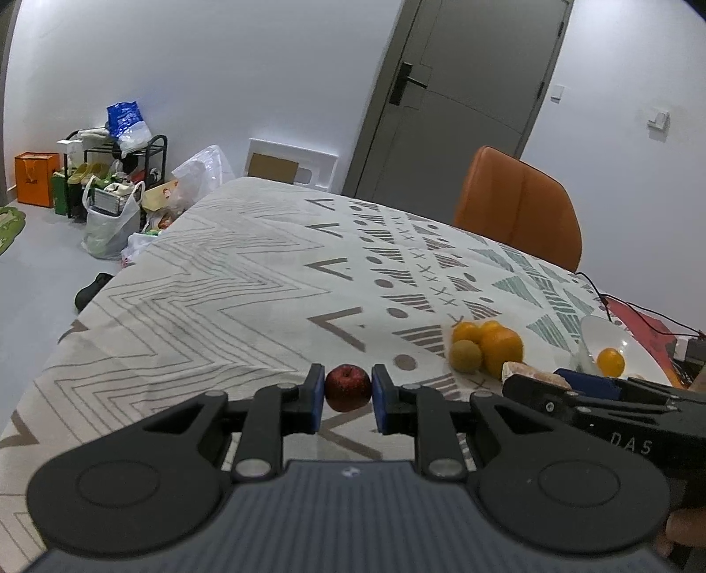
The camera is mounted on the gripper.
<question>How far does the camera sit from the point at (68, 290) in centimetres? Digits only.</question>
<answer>105.1</answer>
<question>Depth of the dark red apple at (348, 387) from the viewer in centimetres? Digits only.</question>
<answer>13.3</answer>
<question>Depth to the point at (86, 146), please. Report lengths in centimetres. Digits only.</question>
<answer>121.8</answer>
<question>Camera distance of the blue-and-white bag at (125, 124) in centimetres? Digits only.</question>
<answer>120.1</answer>
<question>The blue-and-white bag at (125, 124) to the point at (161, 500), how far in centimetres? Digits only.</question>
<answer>183.0</answer>
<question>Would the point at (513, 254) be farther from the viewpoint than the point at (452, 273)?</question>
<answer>yes</answer>
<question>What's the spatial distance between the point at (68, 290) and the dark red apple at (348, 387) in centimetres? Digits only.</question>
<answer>154.7</answer>
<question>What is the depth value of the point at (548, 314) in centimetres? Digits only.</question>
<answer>37.3</answer>
